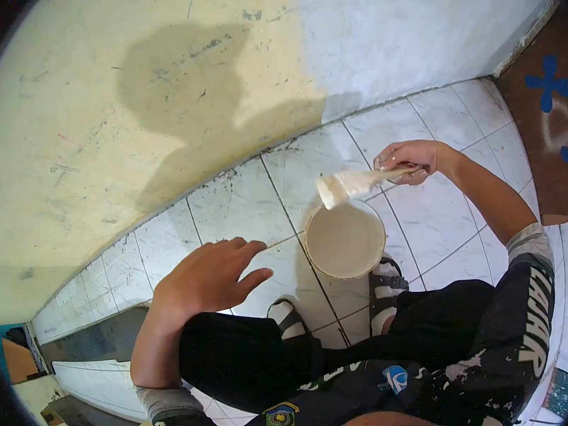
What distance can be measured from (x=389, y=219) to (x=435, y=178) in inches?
9.28

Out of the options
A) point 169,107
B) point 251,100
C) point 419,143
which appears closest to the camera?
point 419,143

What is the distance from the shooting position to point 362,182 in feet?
1.03

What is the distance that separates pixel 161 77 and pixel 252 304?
635mm

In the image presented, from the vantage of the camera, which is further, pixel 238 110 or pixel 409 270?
pixel 409 270

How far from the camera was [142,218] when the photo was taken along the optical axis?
72.8 cm

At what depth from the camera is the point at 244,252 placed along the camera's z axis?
11.03 inches

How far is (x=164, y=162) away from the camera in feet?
1.63

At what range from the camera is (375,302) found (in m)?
0.55

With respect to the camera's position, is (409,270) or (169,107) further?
(409,270)

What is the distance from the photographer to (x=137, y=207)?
62.9 cm

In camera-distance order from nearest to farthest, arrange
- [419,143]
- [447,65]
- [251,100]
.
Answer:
[419,143] → [251,100] → [447,65]

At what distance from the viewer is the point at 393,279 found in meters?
0.55

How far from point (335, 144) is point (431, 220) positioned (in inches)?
16.31

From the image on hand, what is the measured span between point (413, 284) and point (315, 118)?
2.025ft

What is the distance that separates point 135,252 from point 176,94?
2.308 ft

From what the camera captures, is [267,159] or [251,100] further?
[267,159]

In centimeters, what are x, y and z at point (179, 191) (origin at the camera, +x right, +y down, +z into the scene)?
(-36.5, -7.4, 69.3)

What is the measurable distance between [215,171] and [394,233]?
0.61 m

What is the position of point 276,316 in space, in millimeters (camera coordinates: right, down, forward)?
(-26, 304, 593)

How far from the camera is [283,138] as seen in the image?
0.68 m

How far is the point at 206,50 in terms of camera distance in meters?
0.26

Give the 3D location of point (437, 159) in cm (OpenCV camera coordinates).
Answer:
(26.1, -9.2, 29.8)
